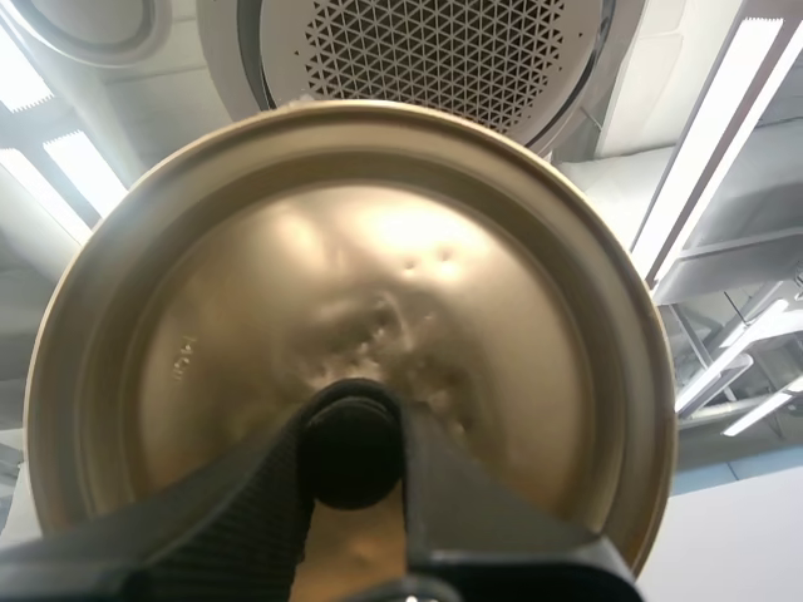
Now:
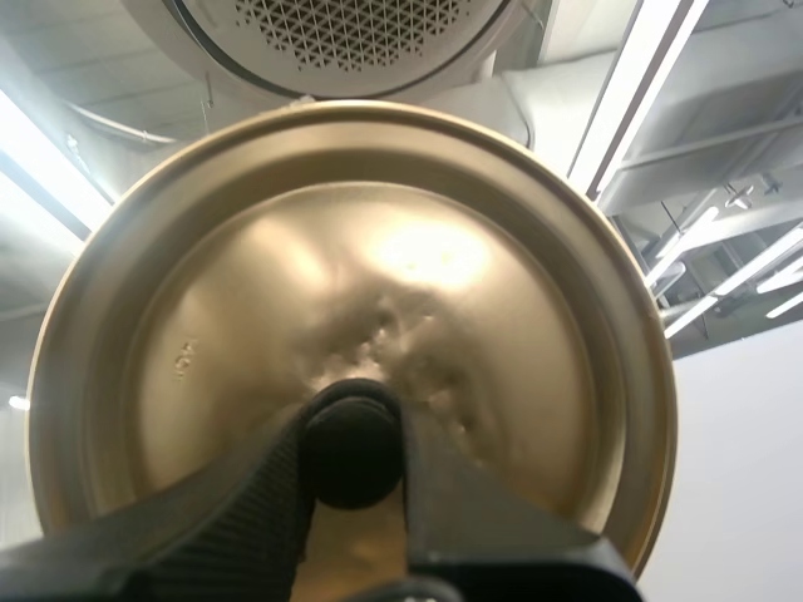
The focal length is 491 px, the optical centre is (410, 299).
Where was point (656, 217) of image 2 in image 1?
[719, 306]
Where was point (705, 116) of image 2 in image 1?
[769, 209]
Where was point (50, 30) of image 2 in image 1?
[159, 122]
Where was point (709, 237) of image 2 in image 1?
[778, 329]
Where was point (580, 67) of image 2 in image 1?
[637, 160]
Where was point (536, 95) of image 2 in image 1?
[594, 188]
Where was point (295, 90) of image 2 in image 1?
hidden
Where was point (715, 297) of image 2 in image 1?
[789, 394]
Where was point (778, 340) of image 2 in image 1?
out of view
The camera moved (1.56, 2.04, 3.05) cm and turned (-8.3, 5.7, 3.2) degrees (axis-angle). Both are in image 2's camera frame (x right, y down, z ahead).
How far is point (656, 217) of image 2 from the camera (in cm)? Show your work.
Match in image 1: (719, 306)
Lens distortion: small
Corrected for the turn = (719, 306) rotated by (8.3, -5.7, -3.2) degrees = (655, 221)
Parallax in y = 221 - 217 = 4 px, too small to triangulate
Depth by eye ≈ 237.1 cm
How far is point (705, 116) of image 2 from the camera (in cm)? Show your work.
Match in image 1: (769, 209)
Lens distortion: small
Corrected for the turn = (769, 209) rotated by (8.3, -5.7, -3.2) degrees = (704, 123)
Parallax in y = 123 - 116 = 7 px, too small to triangulate
Depth by eye ≈ 168.1 cm
